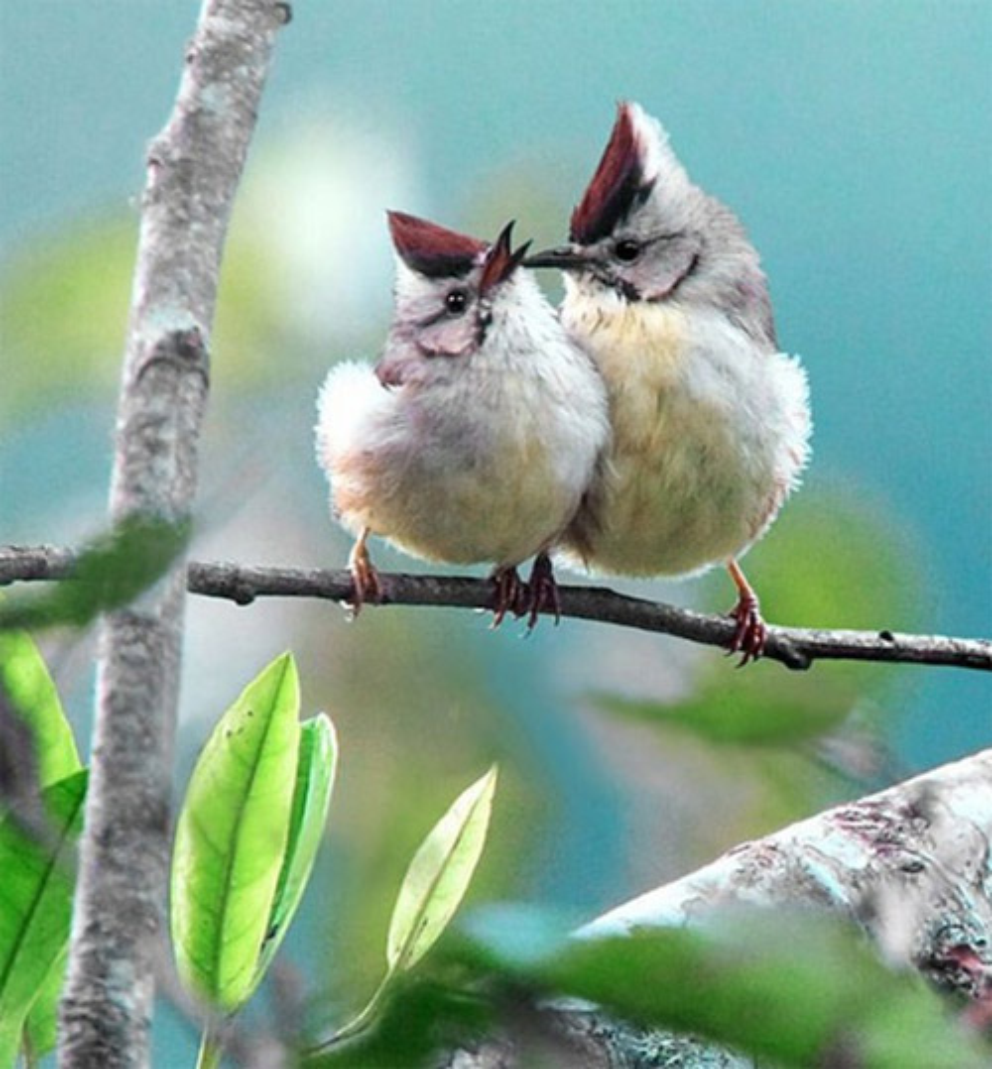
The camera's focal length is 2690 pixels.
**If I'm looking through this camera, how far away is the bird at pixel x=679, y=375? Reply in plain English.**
From where the picture was taken, the bird at pixel x=679, y=375 is about 20.9 in away.

